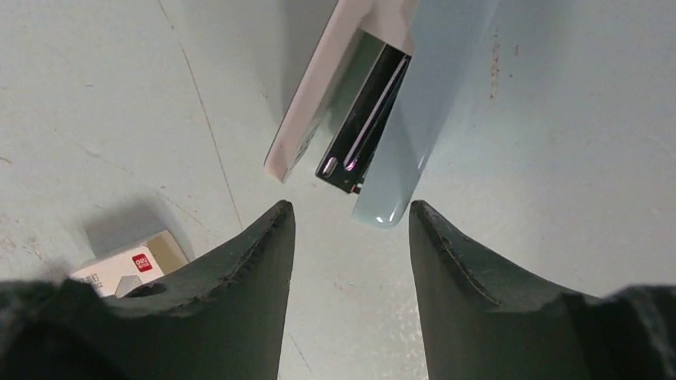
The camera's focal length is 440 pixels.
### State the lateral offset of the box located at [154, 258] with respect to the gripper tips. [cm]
left 8.8

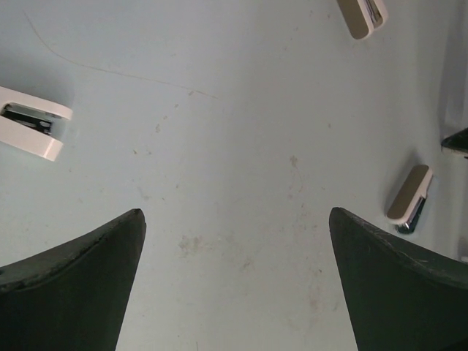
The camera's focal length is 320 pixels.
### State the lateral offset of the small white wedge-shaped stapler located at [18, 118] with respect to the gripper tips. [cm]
left 15.1

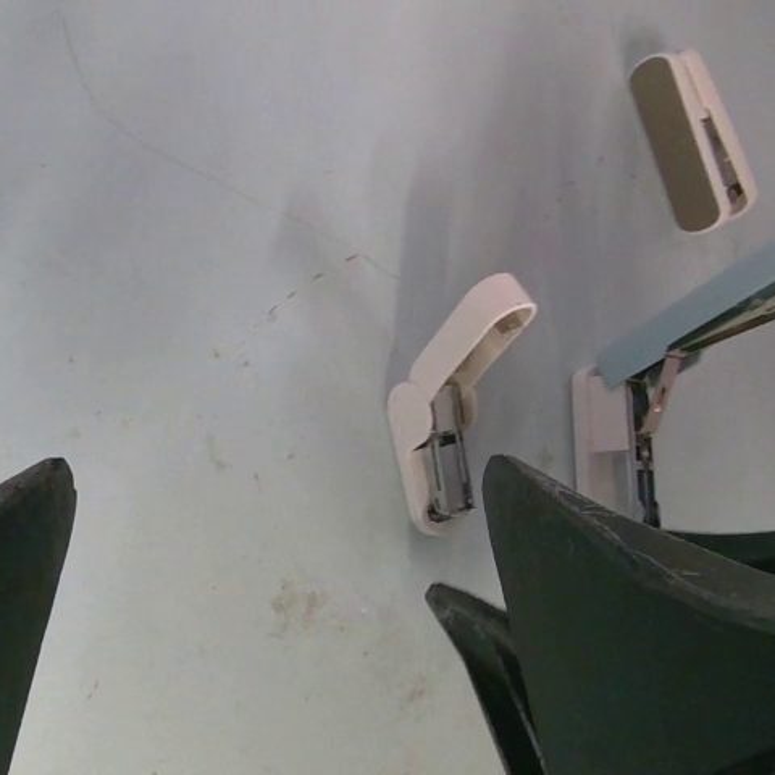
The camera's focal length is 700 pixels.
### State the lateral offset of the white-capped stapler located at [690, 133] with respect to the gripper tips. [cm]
right 22.7

